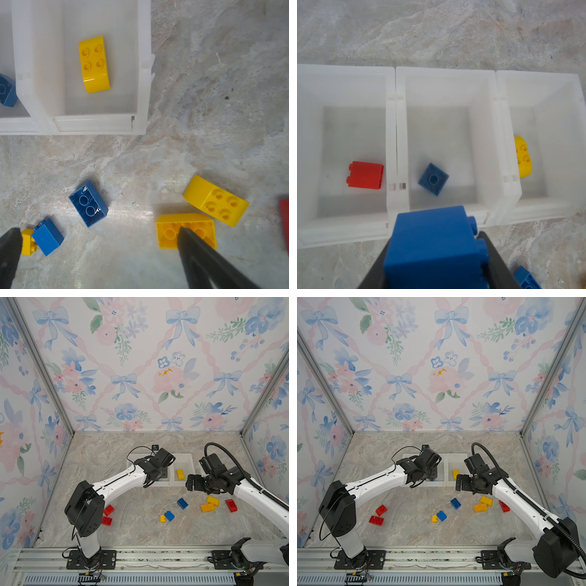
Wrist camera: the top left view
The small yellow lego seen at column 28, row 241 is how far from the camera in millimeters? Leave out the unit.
211
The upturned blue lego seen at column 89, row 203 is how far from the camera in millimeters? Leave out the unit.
207
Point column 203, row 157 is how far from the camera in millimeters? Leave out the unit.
228
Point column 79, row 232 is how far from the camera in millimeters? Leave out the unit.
229
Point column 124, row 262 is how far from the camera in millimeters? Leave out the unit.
235
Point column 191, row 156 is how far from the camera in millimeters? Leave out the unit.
227
